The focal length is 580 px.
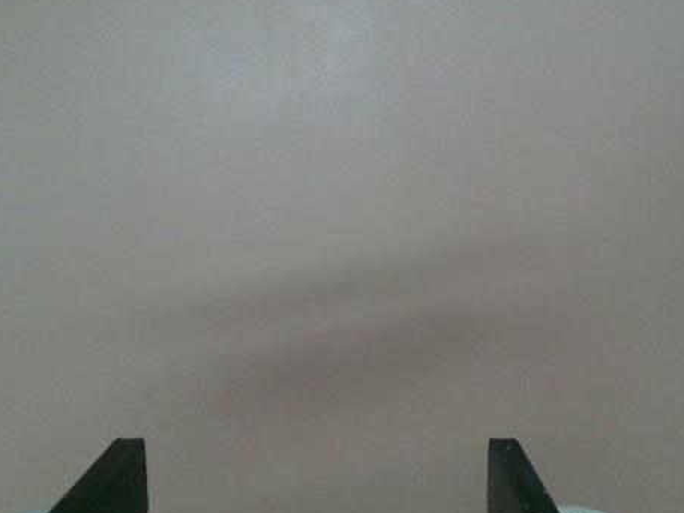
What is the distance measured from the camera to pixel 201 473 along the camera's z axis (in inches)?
24.46

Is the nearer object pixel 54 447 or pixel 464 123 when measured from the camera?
pixel 464 123

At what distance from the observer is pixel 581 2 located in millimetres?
536

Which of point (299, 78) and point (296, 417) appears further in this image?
point (296, 417)

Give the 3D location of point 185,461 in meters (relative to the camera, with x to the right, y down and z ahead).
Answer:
(-0.163, 0.213, 0.618)

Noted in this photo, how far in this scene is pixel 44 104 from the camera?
0.540m

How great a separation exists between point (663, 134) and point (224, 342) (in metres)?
0.487

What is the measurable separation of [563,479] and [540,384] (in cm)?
11.4

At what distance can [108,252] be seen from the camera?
1.872 feet

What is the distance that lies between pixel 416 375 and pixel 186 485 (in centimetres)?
26.7

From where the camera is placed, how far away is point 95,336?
588mm

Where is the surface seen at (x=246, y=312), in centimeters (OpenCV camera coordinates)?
(-9.5, 5.6, 58.8)

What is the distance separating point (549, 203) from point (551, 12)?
183 mm

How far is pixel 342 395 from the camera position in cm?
60.9

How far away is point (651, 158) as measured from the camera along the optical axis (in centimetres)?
56.9

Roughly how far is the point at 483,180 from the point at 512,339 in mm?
169

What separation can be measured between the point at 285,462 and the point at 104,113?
39.6cm

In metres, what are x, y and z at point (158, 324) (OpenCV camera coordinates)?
(-0.183, 0.067, 0.587)

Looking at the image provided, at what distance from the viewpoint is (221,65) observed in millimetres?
538

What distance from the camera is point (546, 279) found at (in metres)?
0.591

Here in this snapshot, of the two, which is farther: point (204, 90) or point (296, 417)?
point (296, 417)
